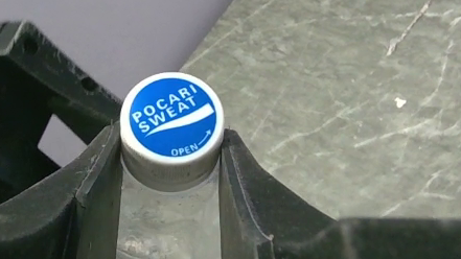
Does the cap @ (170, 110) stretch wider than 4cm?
no
